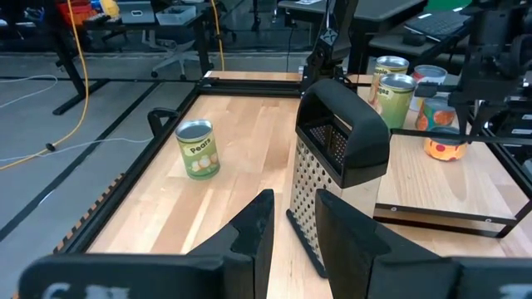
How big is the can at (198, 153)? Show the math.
Physical span: about 11.3 cm
Opposite edges: (192, 120), (203, 179)
Span in pixels = sqrt((203 - 192)^2 + (179 - 120)^2) = 60 px
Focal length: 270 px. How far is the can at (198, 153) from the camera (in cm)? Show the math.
Distance = focal length * physical span / span in pixels = 270 * 11.3 / 60 = 50.9 cm
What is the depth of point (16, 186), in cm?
167.2
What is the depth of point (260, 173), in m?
0.530
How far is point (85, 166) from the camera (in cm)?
180.2
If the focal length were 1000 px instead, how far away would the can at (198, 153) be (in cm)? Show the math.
Distance = focal length * physical span / span in pixels = 1000 * 11.3 / 60 = 188.3 cm
